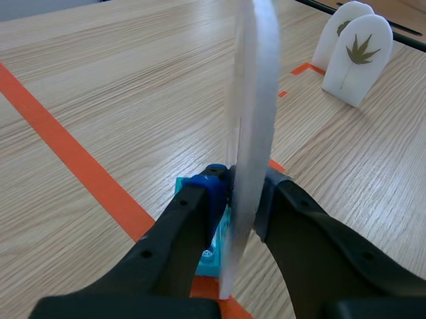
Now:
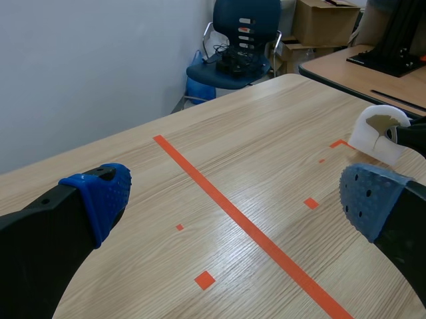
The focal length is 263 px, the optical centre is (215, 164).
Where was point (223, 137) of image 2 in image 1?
[116, 56]
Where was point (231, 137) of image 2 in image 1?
[131, 56]
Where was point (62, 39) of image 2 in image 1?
out of view
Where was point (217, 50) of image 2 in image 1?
out of view
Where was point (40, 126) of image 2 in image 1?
out of view
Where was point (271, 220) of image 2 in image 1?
hidden
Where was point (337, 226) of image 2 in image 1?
hidden
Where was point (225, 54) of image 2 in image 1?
out of view
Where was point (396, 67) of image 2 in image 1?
out of view
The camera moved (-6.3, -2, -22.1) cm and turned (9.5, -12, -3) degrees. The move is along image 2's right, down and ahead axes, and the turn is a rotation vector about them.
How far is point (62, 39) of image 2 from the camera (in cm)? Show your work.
Match in image 1: out of view, so can't triangulate
Depth by eye ~ 84.4 cm
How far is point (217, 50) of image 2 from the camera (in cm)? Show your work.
Match in image 1: out of view, so can't triangulate
Depth by eye ~ 180.5 cm
